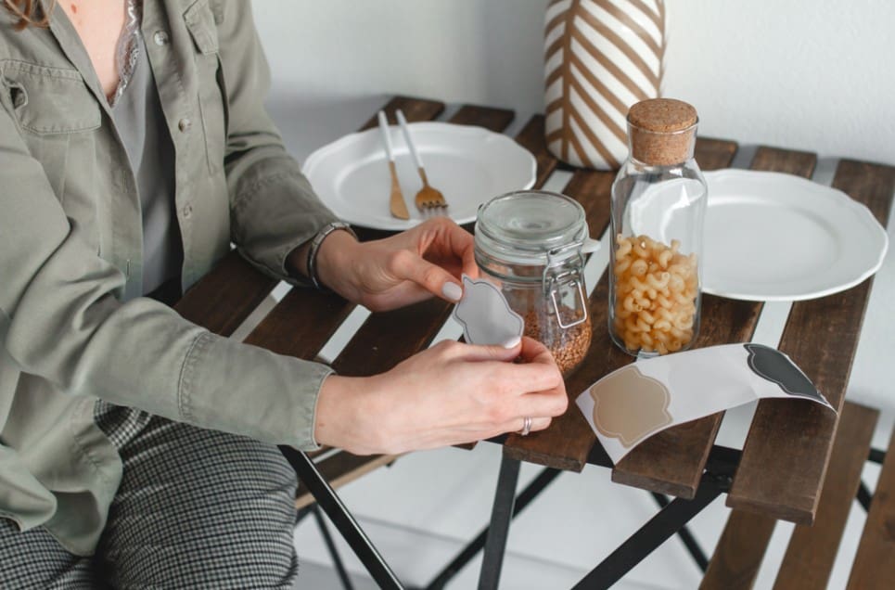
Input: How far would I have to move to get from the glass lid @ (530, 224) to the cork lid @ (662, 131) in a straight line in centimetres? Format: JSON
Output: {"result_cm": 14}
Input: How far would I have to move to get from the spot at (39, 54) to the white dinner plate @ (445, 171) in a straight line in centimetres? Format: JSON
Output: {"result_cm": 54}
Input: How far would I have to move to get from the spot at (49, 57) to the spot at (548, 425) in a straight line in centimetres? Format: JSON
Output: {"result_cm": 58}
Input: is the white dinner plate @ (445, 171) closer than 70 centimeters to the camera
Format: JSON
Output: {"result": false}
